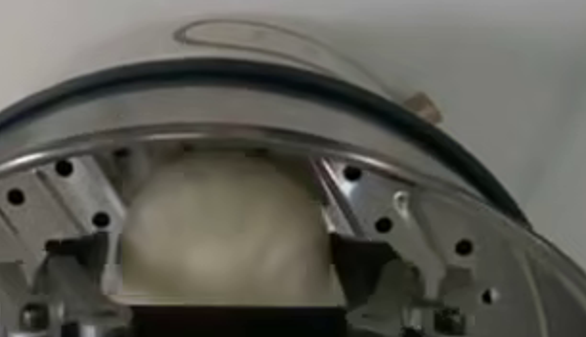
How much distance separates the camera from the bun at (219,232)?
0.231 meters
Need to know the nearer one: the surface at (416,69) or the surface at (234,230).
The surface at (234,230)
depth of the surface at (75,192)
0.251 meters
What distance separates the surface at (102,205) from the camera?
0.254 meters
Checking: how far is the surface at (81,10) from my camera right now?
0.344 meters
